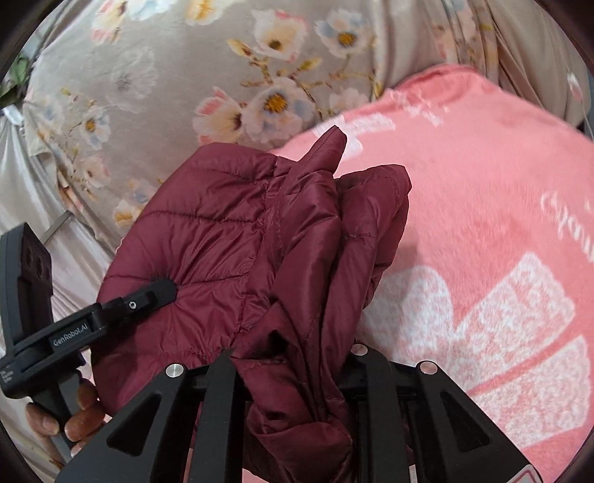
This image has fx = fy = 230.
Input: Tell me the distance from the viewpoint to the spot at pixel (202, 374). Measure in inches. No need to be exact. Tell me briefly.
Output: The camera sees the spot at pixel (202, 374) at a depth of 3in.
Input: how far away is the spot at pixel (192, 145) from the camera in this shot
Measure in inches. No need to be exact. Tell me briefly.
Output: The spot at pixel (192, 145) appears at a camera distance of 24in.
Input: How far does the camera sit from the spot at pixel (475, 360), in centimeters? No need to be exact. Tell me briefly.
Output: The distance between the lens and the spot at pixel (475, 360) is 13cm.
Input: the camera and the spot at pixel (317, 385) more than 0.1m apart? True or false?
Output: false
